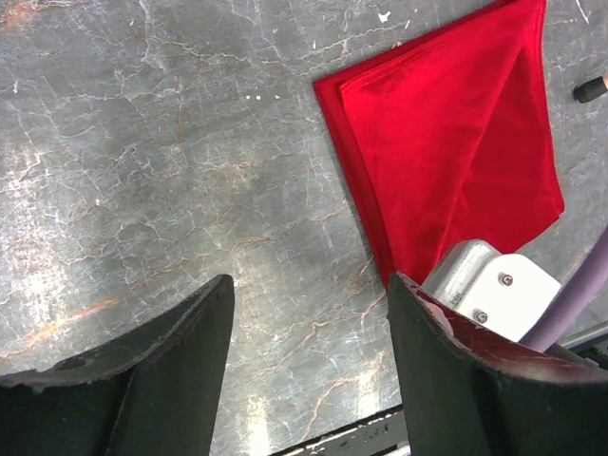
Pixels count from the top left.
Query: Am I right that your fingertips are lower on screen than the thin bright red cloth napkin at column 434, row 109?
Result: Yes.
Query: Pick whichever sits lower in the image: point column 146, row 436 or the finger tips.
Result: Point column 146, row 436.
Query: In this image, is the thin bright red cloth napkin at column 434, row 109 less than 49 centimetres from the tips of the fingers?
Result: Yes.
